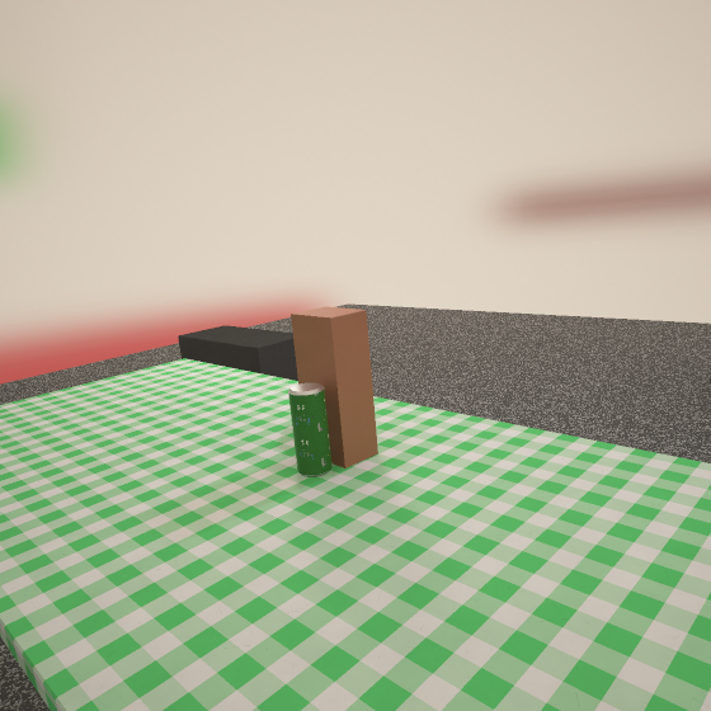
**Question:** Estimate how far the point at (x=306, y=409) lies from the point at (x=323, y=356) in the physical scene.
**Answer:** 3.3 inches

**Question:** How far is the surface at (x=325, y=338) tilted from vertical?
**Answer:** 0 deg

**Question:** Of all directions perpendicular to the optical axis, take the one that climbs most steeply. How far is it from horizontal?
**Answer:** 77 deg

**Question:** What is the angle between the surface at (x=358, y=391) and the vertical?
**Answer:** 0 deg

